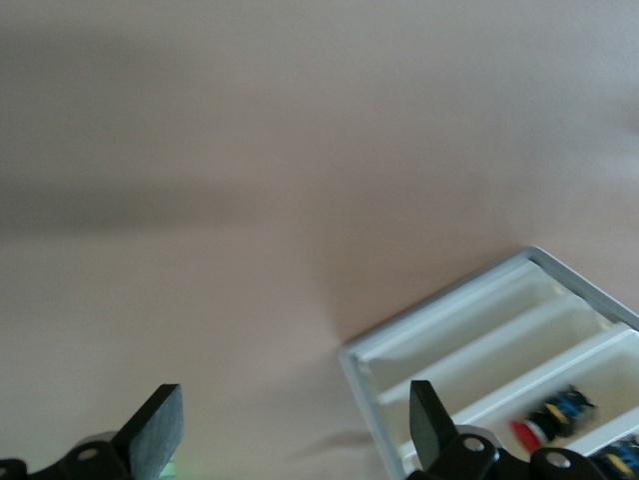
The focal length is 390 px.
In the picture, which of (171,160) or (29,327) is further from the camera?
(29,327)

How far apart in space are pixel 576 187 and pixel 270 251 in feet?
1.225

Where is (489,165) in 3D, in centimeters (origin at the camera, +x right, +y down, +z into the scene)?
(18.0, -8.5, 41.5)

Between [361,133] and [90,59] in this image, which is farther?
[361,133]

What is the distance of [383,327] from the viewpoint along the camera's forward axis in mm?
497

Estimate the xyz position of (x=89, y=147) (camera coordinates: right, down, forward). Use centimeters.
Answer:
(-18.9, -7.8, 31.0)

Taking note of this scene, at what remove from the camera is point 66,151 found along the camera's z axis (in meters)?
0.308

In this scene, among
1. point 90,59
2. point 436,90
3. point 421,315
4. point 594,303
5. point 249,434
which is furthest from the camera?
point 249,434

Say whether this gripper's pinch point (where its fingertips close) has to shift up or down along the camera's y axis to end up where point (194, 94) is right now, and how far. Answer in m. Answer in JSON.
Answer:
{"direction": "up", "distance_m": 0.182}

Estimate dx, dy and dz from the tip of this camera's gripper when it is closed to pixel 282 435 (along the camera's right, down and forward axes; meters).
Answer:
(-0.051, 0.225, 0.414)

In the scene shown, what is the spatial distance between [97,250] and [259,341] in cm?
20.5

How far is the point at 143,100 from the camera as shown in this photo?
0.303 meters

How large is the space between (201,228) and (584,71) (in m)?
0.410

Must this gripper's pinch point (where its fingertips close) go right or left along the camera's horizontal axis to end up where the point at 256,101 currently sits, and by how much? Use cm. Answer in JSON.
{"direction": "left", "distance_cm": 4.5}

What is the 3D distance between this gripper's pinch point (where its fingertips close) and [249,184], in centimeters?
23.6

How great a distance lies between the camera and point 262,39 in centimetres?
30.1

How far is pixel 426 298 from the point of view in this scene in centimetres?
49.8

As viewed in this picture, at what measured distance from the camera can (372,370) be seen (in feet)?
1.538

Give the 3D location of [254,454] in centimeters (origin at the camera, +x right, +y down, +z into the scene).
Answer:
(-10.5, 32.1, 58.7)

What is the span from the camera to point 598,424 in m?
0.347

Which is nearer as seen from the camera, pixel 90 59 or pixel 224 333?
pixel 90 59

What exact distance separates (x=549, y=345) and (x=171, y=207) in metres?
0.412

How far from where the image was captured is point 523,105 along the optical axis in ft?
1.269

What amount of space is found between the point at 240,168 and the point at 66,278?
19.7cm

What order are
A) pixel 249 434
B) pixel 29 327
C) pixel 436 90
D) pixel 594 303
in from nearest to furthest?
pixel 436 90, pixel 29 327, pixel 594 303, pixel 249 434

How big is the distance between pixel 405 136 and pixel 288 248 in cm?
16.3

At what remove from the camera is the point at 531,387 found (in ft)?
1.195
